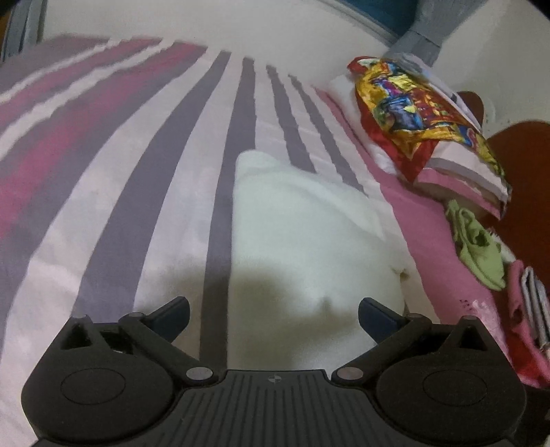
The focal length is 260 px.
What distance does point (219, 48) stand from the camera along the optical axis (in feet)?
2.840

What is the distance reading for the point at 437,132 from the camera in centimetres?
48.1

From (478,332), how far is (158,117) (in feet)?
1.446

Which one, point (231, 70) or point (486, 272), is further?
point (231, 70)

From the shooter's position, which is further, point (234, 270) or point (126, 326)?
point (234, 270)

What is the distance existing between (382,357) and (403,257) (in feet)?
1.119

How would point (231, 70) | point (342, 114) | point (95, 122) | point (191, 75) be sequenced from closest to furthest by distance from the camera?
point (95, 122), point (191, 75), point (231, 70), point (342, 114)

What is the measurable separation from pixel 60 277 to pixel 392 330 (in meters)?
0.219

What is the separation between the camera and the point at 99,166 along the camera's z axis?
231 mm

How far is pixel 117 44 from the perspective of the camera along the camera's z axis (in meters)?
0.598

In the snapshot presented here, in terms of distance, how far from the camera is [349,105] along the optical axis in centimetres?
73.5

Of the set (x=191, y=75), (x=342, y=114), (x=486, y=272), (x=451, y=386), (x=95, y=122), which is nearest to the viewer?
(x=451, y=386)

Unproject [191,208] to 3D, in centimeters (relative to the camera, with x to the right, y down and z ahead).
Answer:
(-8.3, -2.9, 24.8)

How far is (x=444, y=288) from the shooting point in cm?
36.9

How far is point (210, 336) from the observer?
17.5 cm

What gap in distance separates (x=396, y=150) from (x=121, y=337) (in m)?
0.667

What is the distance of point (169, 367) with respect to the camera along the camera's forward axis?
0.205ft

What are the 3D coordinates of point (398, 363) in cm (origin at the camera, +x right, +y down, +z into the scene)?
(3.5, 3.6, 6.1)

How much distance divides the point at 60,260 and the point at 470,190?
2.797ft

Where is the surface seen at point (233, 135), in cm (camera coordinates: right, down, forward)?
(-6.8, -16.5, 38.8)

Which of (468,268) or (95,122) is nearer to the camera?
(95,122)

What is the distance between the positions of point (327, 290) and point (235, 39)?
3.626 feet

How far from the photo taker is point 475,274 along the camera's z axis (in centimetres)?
47.2
